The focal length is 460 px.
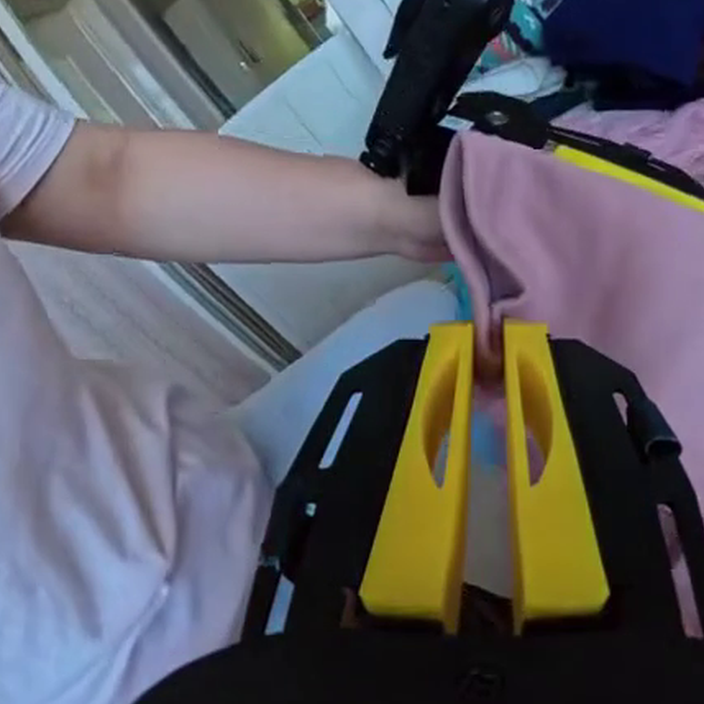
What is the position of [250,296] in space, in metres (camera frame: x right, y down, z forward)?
(-0.410, -0.214, 1.850)

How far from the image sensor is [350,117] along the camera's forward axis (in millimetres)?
1397

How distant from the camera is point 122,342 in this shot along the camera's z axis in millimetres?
1468

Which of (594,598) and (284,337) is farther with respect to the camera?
(284,337)

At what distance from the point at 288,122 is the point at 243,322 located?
820 mm

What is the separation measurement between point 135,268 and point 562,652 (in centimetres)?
182.1

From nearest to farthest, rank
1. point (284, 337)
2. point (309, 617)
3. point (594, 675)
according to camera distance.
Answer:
1. point (594, 675)
2. point (309, 617)
3. point (284, 337)

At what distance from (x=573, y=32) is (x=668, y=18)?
14.9 cm

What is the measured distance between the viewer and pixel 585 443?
0.08 meters

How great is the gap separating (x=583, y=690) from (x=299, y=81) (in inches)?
62.22

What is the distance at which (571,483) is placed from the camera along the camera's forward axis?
0.07 metres

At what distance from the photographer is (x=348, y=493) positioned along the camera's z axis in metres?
0.08

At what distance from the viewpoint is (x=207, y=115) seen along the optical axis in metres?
2.69

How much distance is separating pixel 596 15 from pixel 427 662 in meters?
0.79

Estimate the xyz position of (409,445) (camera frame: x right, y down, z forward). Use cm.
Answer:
(1.0, 1.7, 8.5)

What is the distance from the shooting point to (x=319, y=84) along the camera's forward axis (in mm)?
1335

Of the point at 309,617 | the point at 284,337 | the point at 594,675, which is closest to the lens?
the point at 594,675

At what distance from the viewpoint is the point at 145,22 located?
238.1 cm

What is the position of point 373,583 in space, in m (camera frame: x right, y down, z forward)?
(0.002, 0.034, 0.065)

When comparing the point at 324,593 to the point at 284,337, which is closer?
the point at 324,593

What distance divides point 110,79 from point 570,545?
299.6 centimetres

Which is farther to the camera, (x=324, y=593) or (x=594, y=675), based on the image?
(x=324, y=593)

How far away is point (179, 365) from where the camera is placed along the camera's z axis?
1.63 metres
